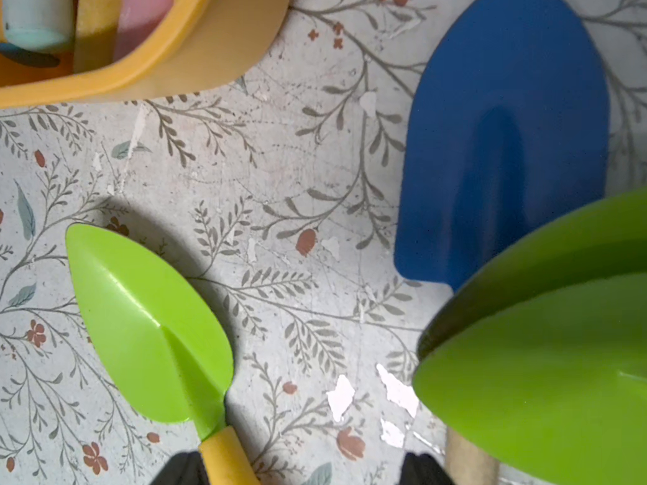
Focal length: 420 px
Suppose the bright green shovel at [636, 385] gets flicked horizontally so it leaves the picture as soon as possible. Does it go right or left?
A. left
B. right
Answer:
B. right
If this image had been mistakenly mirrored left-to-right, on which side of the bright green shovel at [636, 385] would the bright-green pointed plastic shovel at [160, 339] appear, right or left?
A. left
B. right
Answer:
B. right
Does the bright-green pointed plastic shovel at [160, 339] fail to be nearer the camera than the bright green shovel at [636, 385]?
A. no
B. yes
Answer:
B. yes
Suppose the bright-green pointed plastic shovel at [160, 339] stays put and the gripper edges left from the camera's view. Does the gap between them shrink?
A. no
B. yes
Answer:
B. yes
